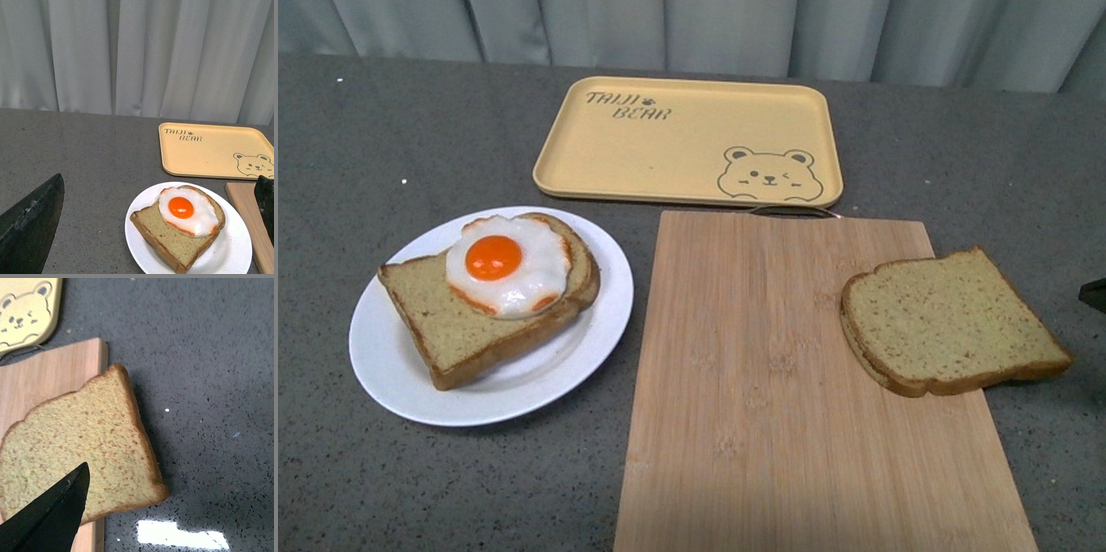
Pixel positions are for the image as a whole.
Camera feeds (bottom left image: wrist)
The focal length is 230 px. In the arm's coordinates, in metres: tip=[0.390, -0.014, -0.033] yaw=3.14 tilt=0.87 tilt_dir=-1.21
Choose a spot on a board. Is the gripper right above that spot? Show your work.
Board: at (35, 381)
Where the gripper would land: (211, 474)
Offset right in the picture ≈ -0.177 m
Offset up in the picture ≈ 0.095 m
Picture right, in the arm's axes = (cos(yaw), sin(yaw)) = (cos(3.14), sin(3.14)) = (-1.000, 0.002)
Picture up, in the arm's axes = (-sin(yaw), cos(yaw)) = (-0.002, -1.000)
Move = offset right * picture right + offset up * picture up = -0.177 * (-1.000, 0.002) + 0.095 * (-0.002, -1.000) = (0.177, -0.095) m
Goal = tip + move = (0.390, -0.014) + (0.177, -0.095) = (0.567, -0.109) m
Distance to move = sqrt(0.177^2 + (-0.095)^2) = 0.201 m
Lined up (within 0.02 m)? 0.201 >= 0.02, so no
